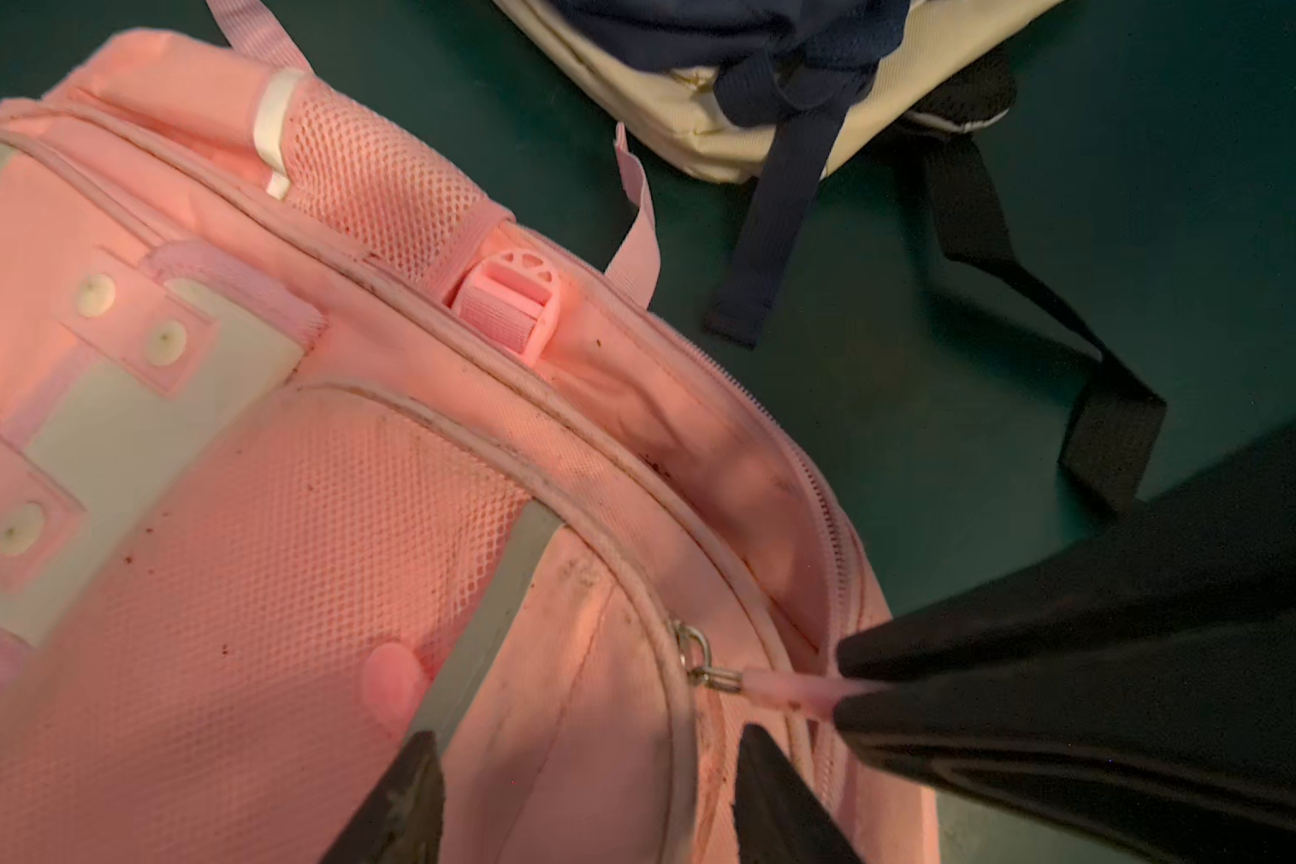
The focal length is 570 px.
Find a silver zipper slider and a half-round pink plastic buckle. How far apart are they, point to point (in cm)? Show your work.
Silver zipper slider: pixel (709, 676), depth ≈ 12.4 cm
Half-round pink plastic buckle: pixel (509, 298), depth ≈ 17.9 cm
Offset in the image plane ≈ 9.8 cm
Depth offset = 17.9 − 12.4 = 5.5 cm
Total distance = √(offset in the image plane² + depth offset²) = √(9.8² + 5.5²) = 11.2 cm
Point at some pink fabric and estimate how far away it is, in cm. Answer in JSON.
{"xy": [252, 31], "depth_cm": 27.7}
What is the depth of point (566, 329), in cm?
17.7
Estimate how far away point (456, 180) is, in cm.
18.4
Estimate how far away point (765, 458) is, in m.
0.15
